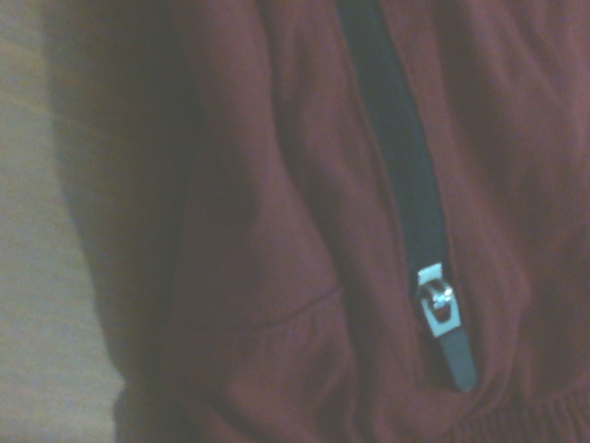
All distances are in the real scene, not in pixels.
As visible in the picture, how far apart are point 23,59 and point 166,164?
0.026m

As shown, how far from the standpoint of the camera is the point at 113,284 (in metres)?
0.123

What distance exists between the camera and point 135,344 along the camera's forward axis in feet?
0.411

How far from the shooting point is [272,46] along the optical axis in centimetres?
12.2

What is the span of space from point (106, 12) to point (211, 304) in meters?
0.043

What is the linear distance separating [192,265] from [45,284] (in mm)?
19

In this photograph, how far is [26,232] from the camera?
0.114 metres

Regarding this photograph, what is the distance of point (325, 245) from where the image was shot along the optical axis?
128 millimetres

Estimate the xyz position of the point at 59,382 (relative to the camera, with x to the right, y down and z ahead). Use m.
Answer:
(-0.031, 0.022, 0.117)

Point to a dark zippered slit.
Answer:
(394, 138)

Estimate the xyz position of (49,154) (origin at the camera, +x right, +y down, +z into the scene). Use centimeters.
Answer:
(-3.2, -0.9, 11.6)

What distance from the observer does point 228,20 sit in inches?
4.54

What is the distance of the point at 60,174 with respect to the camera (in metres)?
0.117

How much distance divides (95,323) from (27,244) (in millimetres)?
15

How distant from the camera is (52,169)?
11.6 centimetres
